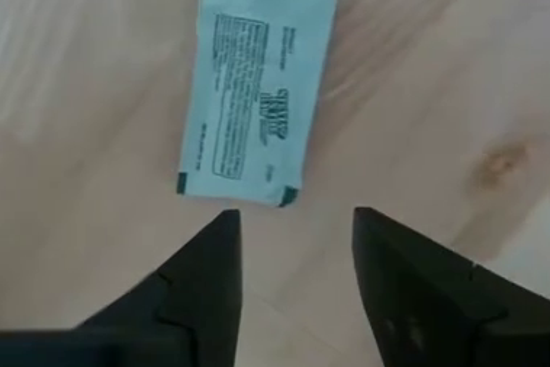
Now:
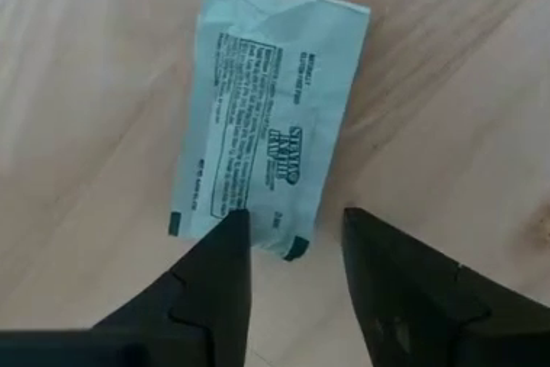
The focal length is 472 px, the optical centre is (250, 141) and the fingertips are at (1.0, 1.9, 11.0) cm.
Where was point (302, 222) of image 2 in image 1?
[291, 173]
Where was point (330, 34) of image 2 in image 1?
[307, 11]
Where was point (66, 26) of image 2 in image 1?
[87, 9]
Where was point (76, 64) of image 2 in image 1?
[95, 41]
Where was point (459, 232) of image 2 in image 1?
[422, 177]
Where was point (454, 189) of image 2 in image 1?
[417, 140]
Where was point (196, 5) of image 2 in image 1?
out of view
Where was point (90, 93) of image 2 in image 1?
[108, 66]
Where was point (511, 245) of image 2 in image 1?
[465, 185]
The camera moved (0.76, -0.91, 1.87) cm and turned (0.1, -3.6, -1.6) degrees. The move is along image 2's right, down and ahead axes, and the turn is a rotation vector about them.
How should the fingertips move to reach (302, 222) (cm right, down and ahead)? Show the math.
Same point in image 1: (291, 173)
Lens distortion: small
With the camera's turn undone = (291, 173) rotated by (-0.1, 3.6, 1.6) degrees = (320, 176)
Shift in y = 176 - 222 = -46 px
Pixels from centre = 176 - 141 = 35 px
Depth = (focal length * move down - pixels from centre * move ahead) / shift = (472 * (-0.91) - 35 * 1.87) / (-46) = (-429.52 - 65.45) / (-46) = -494.97 / (-46) = 10.8 cm
Right of the camera = (x - centre x) * depth / focal length = (302 - 250) * 10.8 / 472 = 1.2 cm
Down from the camera = (y - centre y) * depth / focal length = (222 - 141) * 10.8 / 472 = 1.9 cm
Offset = (right, down, depth) - fingertips = (1.2, 1.9, 10.8) - (1.0, 1.9, 11.0) = (0.2, 0.0, -0.2) cm
Would closing now pinch that exact spot? yes
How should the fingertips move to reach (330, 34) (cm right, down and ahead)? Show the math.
Same point in image 1: (307, 11)
Lens distortion: small
With the camera's turn undone = (307, 11) rotated by (-0.1, 3.6, 1.6) degrees = (341, 13)
Shift in y = 13 - 34 = -21 px
Pixels from centre = 13 - 141 = -128 px
Depth = (focal length * move down - pixels from centre * move ahead) / shift = (472 * (-0.91) - (-128) * 1.87) / (-21) = (-429.52 - (-239.36)) / (-21) = -190.16 / (-21) = 9.1 cm
Right of the camera = (x - centre x) * depth / focal length = (330 - 250) * 9.1 / 472 = 1.5 cm
Down from the camera = (y - centre y) * depth / focal length = (34 - 141) * 9.1 / 472 = -2.1 cm
Offset = (right, down, depth) - fingertips = (1.5, -2.1, 9.1) - (1.0, 1.9, 11.0) = (0.5, -4.0, -1.9) cm
Would closing now pinch that exact spot? no
